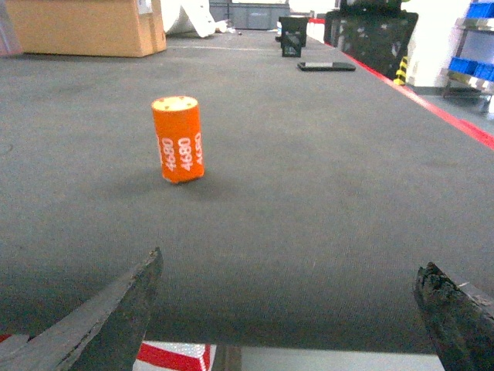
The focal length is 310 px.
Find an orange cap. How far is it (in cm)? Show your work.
Position in the image: (178, 139)
Opposite edges: (173, 96), (186, 181)
Span in the image = √((186 − 173)² + (181 − 96)²) = 86 px
Actual span ≈ 8.7 cm
Distance from the camera = focal length × actual span / span in the image = 310 × 8.7 / 86 = 31.4 cm
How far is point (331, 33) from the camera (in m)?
1.822
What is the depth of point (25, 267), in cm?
23.6
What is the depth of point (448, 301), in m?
0.084
